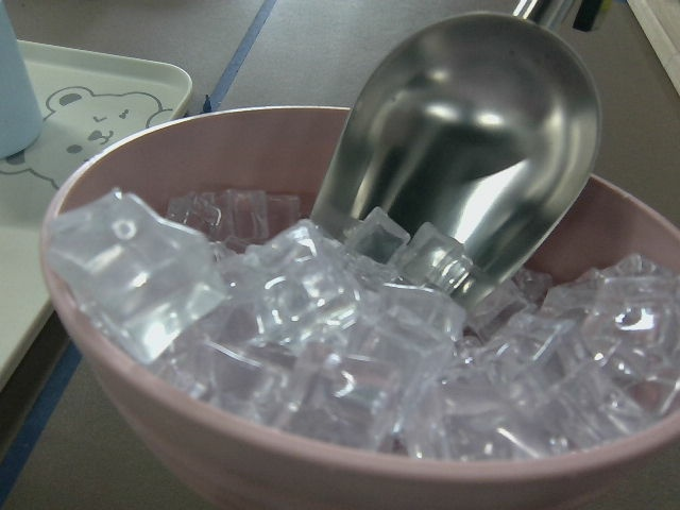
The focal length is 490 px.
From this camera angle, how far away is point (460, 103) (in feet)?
0.600

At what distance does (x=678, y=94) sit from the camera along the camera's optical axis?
1.289 feet

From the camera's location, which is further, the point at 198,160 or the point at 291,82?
the point at 291,82

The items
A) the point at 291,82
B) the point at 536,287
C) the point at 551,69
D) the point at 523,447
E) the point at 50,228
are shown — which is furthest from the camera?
the point at 291,82

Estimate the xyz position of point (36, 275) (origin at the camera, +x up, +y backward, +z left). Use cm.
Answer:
(-0.9, -26.1, 16.1)

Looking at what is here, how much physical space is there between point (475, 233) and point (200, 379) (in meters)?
0.114

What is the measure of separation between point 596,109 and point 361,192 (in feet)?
0.290

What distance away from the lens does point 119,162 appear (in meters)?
0.177

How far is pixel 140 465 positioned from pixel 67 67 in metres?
0.309

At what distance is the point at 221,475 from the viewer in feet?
0.335

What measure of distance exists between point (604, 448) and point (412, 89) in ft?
0.452

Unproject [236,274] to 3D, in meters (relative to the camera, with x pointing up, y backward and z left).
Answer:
(-0.005, -0.152, 0.032)

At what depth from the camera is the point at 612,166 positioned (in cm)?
33.6

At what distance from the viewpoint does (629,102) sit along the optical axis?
382 mm

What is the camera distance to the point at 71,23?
1.347ft

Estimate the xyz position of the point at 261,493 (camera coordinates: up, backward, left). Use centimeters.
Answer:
(-4.8, -10.1, 1.6)

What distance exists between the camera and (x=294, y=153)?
0.781ft

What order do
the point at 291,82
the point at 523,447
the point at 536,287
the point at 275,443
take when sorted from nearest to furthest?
the point at 275,443
the point at 523,447
the point at 536,287
the point at 291,82

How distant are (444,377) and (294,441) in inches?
2.15

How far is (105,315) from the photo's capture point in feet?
0.391

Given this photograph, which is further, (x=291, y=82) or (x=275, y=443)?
(x=291, y=82)

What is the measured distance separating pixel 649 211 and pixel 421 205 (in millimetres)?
81

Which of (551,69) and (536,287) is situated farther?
(536,287)
